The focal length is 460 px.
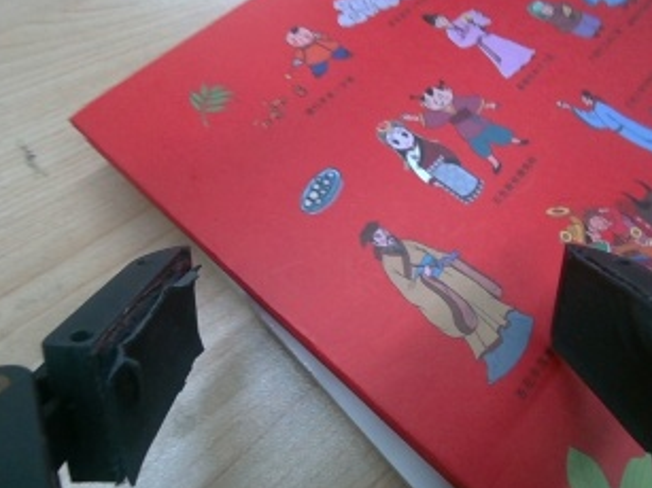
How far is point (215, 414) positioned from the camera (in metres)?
0.116

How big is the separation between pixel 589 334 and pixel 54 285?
13.3cm

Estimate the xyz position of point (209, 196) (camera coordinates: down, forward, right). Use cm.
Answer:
(-1.2, 12.0, -3.0)

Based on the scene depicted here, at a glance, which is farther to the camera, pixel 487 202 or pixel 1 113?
pixel 1 113

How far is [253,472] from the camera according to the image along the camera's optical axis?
110 mm

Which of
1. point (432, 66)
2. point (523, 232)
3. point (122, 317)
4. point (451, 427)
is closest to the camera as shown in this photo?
point (122, 317)

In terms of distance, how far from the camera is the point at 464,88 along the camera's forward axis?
0.451ft

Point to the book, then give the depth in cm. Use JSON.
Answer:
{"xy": [468, 181], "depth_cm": 12.3}

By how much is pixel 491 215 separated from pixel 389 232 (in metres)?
0.027

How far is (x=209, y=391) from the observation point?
0.118 m

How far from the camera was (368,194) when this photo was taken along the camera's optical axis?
121 mm

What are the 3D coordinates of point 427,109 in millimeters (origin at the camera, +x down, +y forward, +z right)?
(-39, 134, 30)

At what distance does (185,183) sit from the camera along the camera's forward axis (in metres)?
0.122

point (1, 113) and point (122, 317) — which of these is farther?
point (1, 113)

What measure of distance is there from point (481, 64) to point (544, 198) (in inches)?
1.94

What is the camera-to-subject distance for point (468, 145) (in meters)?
0.128

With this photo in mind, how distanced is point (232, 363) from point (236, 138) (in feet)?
0.201

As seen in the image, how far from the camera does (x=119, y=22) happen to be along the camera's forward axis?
183 millimetres
